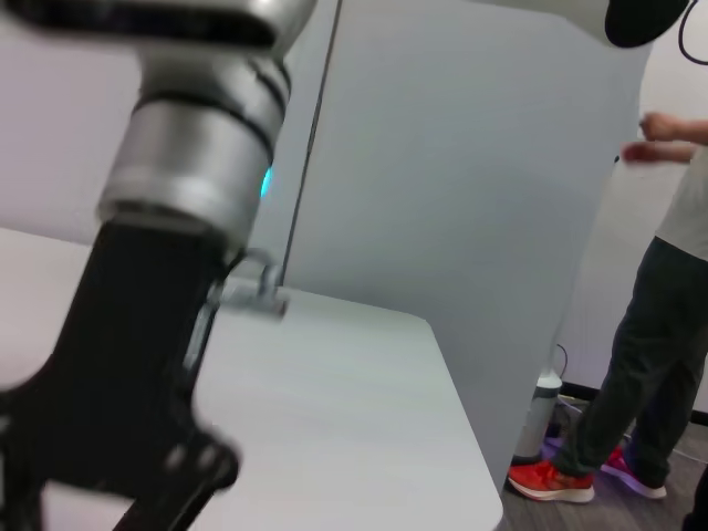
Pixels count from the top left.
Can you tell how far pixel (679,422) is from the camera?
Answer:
roughly 1.92 meters
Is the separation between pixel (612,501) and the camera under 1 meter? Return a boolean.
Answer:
false
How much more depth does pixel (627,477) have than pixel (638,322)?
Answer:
roughly 0.34 meters
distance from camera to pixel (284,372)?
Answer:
roughly 0.59 meters
